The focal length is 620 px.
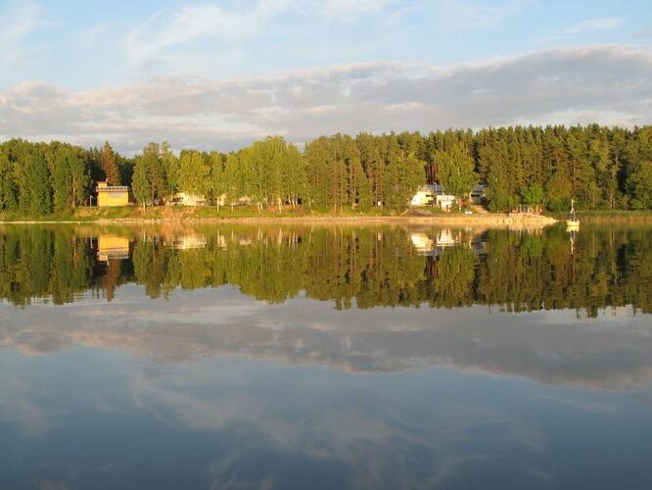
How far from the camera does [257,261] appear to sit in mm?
40719

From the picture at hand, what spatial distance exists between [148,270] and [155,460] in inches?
1095

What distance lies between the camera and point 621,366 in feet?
49.2

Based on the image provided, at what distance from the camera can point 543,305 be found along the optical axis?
76.6ft

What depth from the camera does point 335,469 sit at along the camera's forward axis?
9398mm

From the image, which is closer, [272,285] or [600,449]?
[600,449]

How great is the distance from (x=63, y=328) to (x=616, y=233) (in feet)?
231

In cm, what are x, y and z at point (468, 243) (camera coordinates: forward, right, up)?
(5769, 1323, 14)

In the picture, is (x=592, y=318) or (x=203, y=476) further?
(x=592, y=318)

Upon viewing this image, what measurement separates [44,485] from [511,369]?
10123 millimetres

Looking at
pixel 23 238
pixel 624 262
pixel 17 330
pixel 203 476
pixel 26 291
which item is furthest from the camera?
pixel 23 238

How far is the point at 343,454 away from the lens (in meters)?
9.94

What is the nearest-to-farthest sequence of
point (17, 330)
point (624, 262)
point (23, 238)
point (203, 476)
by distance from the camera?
point (203, 476) → point (17, 330) → point (624, 262) → point (23, 238)

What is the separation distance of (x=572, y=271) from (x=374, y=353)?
21.5m

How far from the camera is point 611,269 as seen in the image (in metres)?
34.7

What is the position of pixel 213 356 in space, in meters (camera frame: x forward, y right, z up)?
(16.11, -2.91, -2.88)

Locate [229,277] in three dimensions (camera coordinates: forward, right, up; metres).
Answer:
(32.59, -5.06, -1.72)

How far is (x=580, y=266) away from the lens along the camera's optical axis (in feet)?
121

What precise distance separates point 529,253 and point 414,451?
38282mm

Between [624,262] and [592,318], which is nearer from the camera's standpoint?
[592,318]

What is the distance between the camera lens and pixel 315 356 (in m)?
15.9

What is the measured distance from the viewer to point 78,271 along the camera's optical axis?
35781 millimetres

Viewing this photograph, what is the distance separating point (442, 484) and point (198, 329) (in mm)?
11919
